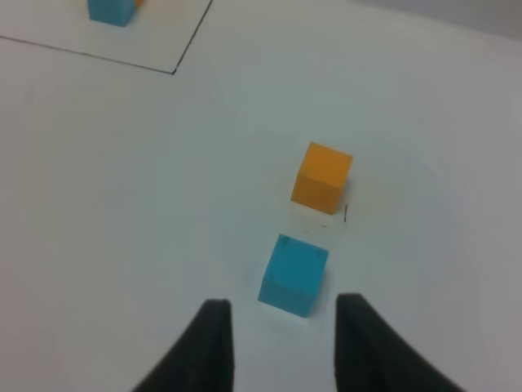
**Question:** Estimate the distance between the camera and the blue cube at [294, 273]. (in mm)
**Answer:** 361 mm

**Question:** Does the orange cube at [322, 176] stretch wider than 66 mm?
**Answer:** no

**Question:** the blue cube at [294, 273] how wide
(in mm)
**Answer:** 42 mm

